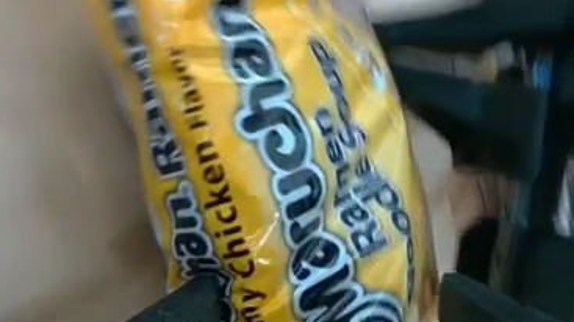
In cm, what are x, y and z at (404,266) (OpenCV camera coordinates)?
(2.8, 2.5, 11.9)

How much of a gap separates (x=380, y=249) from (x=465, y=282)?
0.072 ft

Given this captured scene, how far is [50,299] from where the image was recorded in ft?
0.31

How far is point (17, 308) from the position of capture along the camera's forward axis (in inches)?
3.50

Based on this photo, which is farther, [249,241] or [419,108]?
[419,108]

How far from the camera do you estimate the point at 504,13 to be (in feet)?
0.56

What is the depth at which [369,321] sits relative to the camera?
0.352ft

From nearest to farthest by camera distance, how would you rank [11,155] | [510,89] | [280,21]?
[11,155] → [280,21] → [510,89]

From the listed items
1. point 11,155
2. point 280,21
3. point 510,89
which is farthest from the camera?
point 510,89

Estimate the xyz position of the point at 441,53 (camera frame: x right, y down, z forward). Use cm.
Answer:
(5.2, -3.6, 17.5)

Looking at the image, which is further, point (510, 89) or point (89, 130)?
point (510, 89)

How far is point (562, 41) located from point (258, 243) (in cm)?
13.0

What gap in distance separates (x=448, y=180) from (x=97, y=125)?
230 mm

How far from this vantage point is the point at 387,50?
17.7 centimetres

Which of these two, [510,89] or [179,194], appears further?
[510,89]

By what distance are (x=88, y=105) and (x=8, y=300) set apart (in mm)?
43

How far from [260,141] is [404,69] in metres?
0.09

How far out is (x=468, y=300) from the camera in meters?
0.09

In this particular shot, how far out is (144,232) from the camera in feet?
0.38

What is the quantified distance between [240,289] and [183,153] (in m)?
0.03

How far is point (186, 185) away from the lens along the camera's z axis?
0.323ft

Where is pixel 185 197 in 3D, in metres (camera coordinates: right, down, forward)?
(-0.020, 0.007, 0.099)

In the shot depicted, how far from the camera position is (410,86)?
0.564 ft
